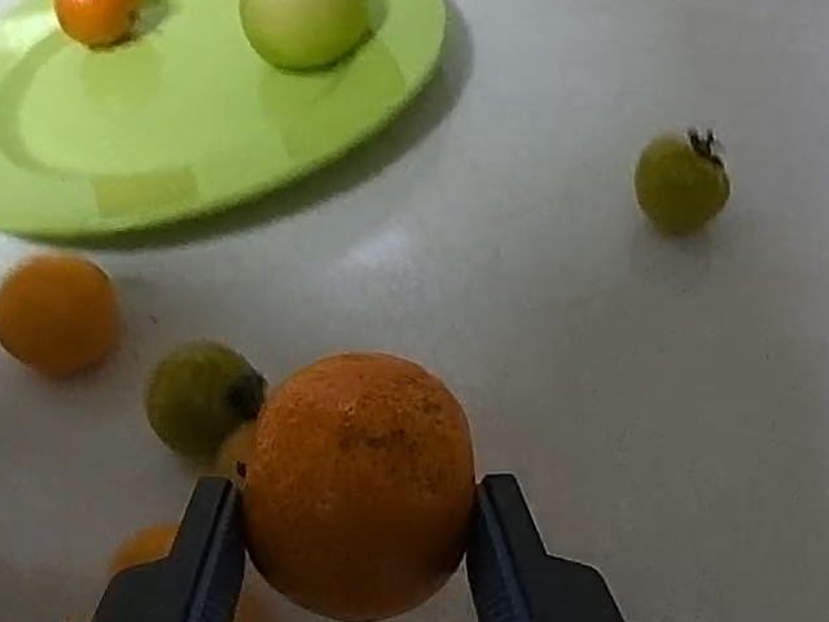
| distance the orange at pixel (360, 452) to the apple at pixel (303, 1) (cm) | 21 |
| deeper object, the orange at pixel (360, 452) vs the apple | apple |
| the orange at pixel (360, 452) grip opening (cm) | 3 |
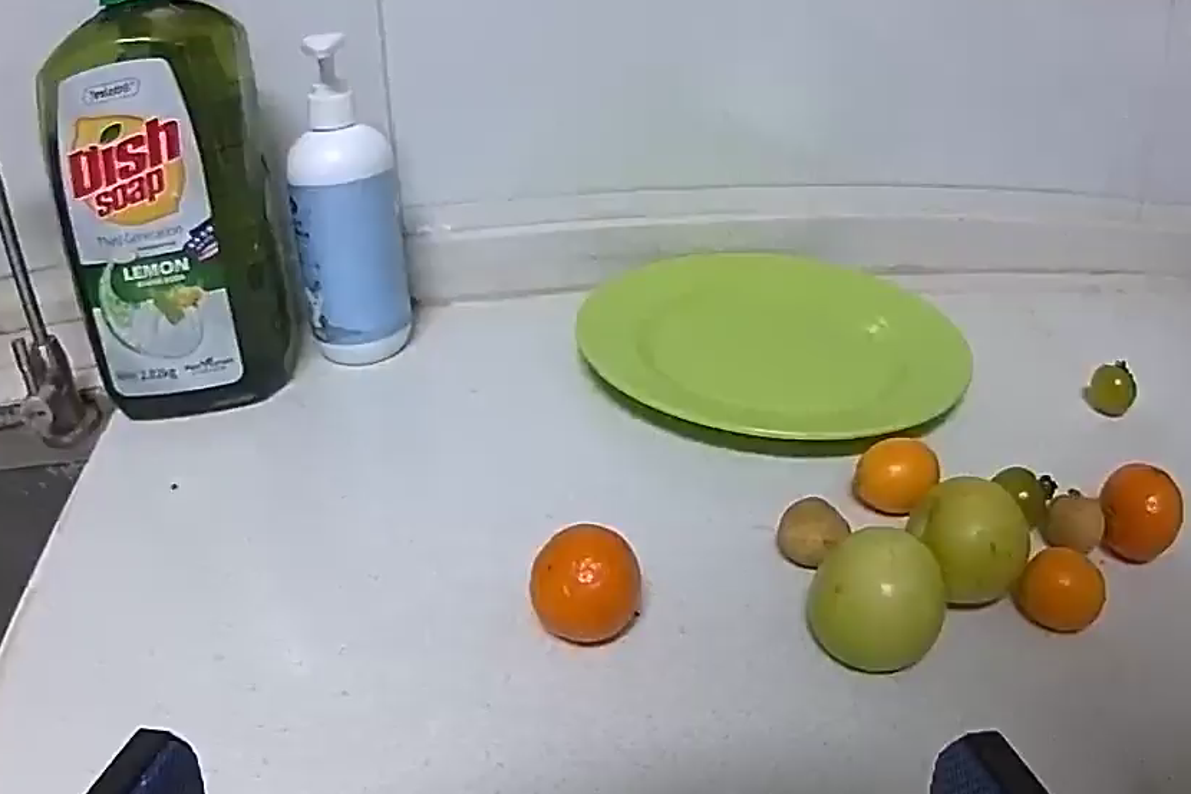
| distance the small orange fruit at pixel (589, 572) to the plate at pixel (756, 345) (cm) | 24 |
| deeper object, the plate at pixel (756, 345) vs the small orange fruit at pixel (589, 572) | plate |
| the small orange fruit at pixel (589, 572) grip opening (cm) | 4 |
